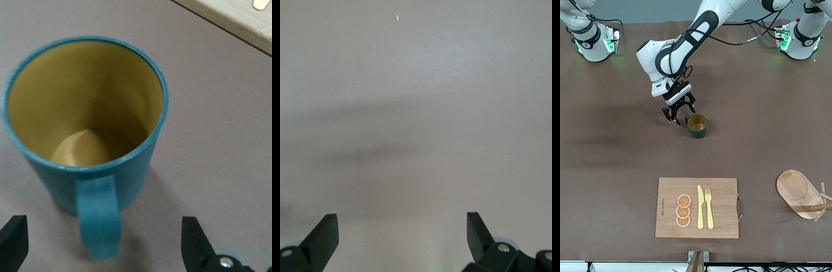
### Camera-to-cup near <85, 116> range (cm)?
22.2 centimetres.

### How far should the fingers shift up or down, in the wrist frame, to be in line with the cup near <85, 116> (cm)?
Up: 6.5 centimetres.

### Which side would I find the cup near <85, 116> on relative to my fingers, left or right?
Left.

